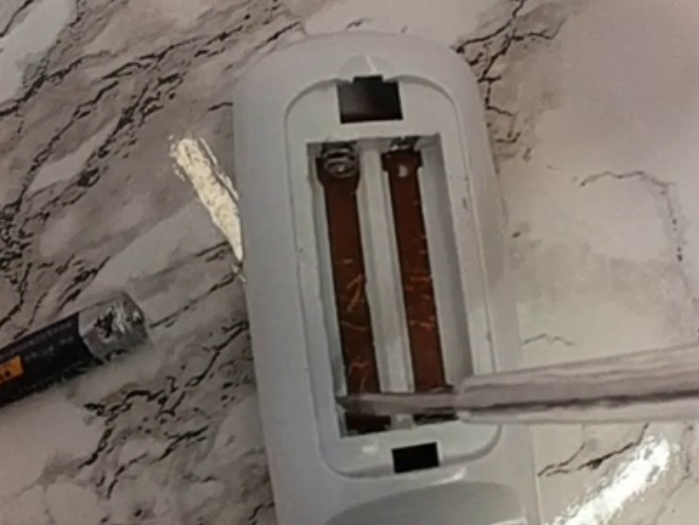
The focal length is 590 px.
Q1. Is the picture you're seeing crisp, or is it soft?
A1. The picture is rather soft and slightly blurry, with little fine detail.

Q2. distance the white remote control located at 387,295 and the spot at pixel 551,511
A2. 2.2 inches

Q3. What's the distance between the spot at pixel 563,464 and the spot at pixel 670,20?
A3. 4.4 inches

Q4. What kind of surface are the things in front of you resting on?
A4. They are resting on a glossy, marble-patterned surface in white and grey with dark veins.

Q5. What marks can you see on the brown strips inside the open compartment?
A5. The brown strips have thin, irregular, lighter scratch-like marks on them.

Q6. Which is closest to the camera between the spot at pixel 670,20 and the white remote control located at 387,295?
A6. the white remote control located at 387,295

